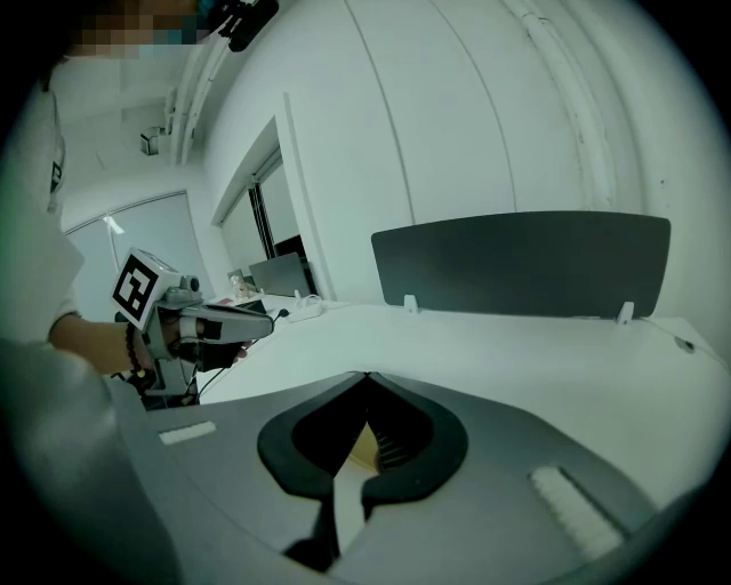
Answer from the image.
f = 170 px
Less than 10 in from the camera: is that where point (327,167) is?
No

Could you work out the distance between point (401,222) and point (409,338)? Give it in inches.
14.6 in

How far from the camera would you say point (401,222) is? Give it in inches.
21.4 in

